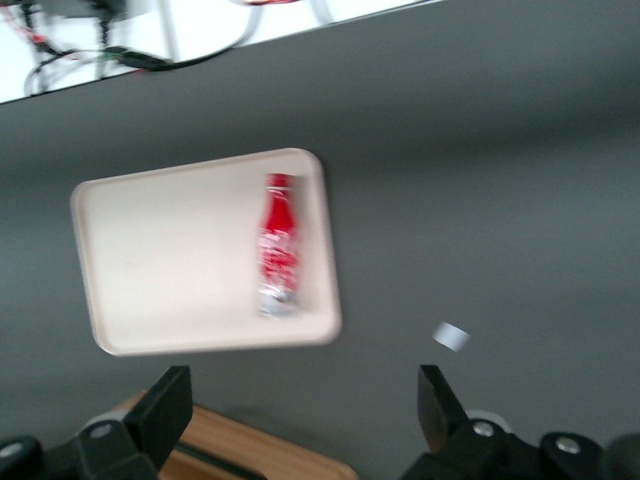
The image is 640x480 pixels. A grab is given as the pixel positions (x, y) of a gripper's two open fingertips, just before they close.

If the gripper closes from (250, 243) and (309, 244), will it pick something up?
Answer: Yes

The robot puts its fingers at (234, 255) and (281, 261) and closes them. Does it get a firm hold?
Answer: No

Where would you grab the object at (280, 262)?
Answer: [[255, 235], [303, 235]]

